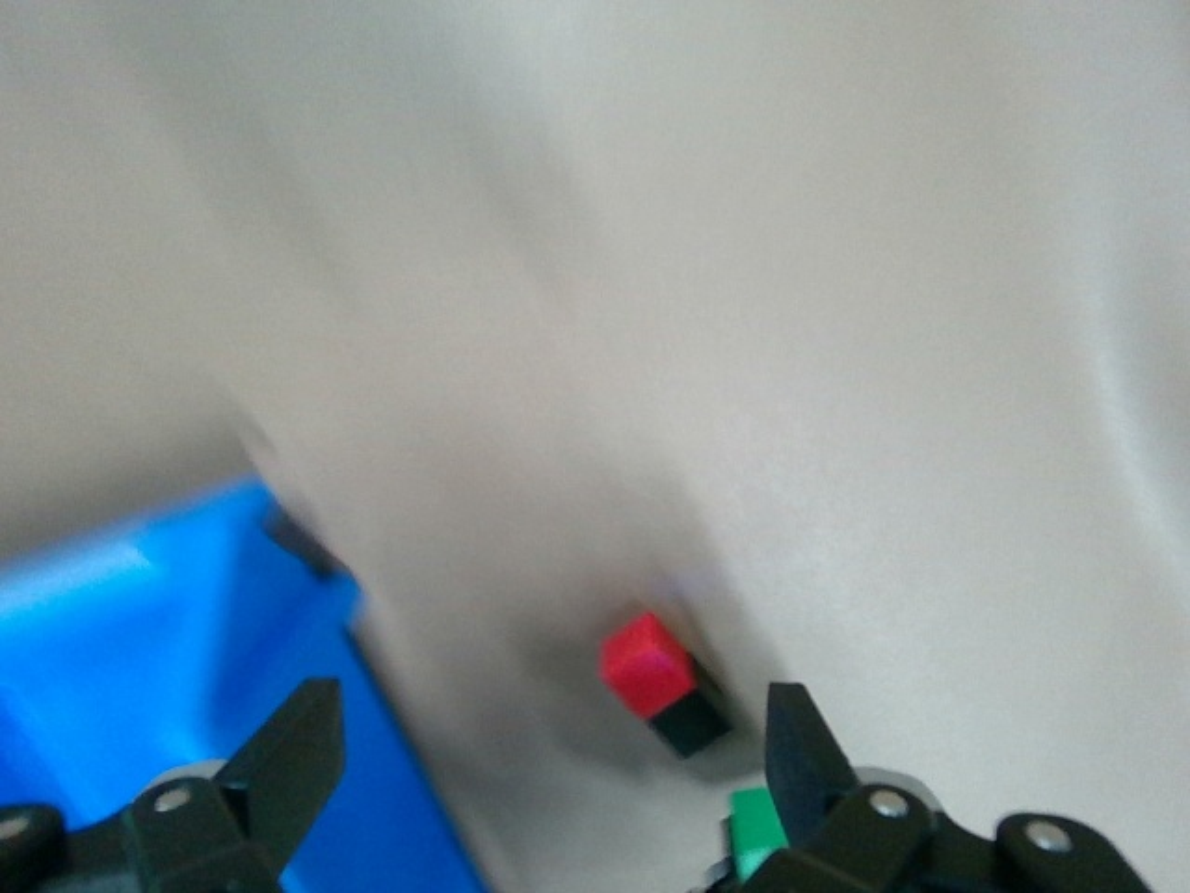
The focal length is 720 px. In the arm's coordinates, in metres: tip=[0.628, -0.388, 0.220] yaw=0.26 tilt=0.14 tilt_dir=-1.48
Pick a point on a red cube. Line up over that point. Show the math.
Red cube: pixel (644, 666)
Spot straight below the gripper: (591, 475)
Error right in the picture ~ 0.026 m
Error up in the picture ~ -0.085 m
Picture right, in the arm's axes = (cos(yaw), sin(yaw)) = (cos(0.26), sin(0.26)) = (0.966, 0.257)
Picture up, in the arm's axes = (-sin(yaw), cos(yaw)) = (-0.257, 0.966)
Move = error right * picture right + error up * picture up = 0.026 * (0.966, 0.257) + (-0.085) * (-0.257, 0.966) = (0.047, -0.075) m
New position = tip + move = (0.628, -0.388) + (0.047, -0.075) = (0.675, -0.463) m
Distance to move = sqrt(0.047**2 + (-0.075)**2) = 0.089 m
Lined up before moving (within 0.02 m)? 0.089 >= 0.02, so no
